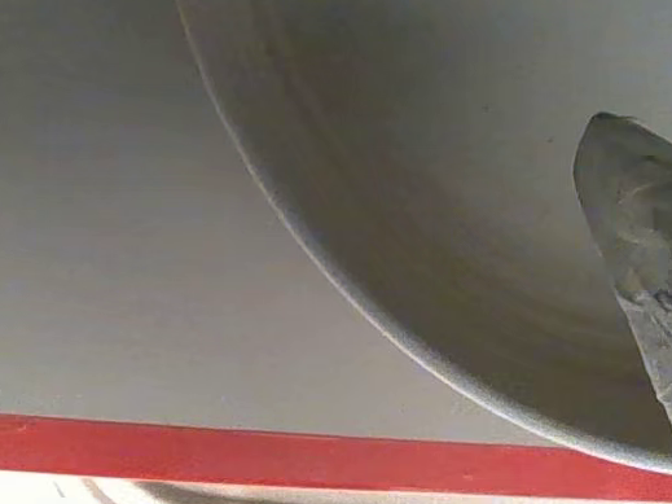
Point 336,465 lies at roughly 149 millimeters from the camera.
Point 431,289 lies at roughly 140 millimeters from the camera.
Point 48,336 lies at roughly 133 millimeters from the camera.
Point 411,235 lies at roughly 146 millimeters from the camera.
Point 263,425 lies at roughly 144 millimeters from the camera.
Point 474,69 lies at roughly 150 millimeters from the camera.
